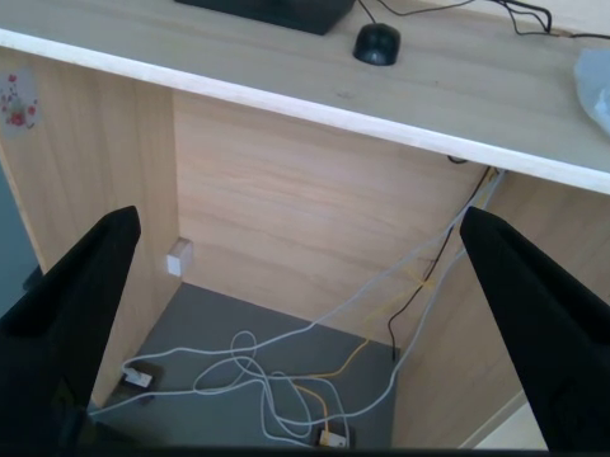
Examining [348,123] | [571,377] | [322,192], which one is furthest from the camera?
[322,192]

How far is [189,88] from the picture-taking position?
0.374 m

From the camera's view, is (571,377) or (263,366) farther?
(263,366)

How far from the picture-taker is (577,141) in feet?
1.258

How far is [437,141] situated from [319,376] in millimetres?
910

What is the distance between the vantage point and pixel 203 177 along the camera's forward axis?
99.0cm

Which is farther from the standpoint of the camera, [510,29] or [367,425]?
[367,425]

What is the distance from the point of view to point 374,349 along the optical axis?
3.943 feet

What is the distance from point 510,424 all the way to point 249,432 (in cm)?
62.9

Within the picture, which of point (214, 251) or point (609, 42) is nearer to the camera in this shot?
point (609, 42)

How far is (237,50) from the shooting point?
43.6cm

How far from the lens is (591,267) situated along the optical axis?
52.0 cm

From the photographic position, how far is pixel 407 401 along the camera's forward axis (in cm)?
102.6

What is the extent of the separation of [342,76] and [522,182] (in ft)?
1.552

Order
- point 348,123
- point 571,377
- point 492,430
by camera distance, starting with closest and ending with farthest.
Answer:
point 571,377
point 348,123
point 492,430

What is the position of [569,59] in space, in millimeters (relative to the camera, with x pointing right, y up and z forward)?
(348, 223, 579)

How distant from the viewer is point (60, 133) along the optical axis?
59.7 centimetres

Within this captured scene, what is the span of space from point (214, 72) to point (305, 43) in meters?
0.151

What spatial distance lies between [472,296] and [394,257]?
0.235 meters

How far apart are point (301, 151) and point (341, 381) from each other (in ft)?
2.063

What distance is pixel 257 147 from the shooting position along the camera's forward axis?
905 mm

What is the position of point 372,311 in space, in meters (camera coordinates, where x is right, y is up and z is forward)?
(0.188, -0.229, 1.163)

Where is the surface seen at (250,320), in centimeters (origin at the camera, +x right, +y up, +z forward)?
(-15.5, -27.1, 121.8)
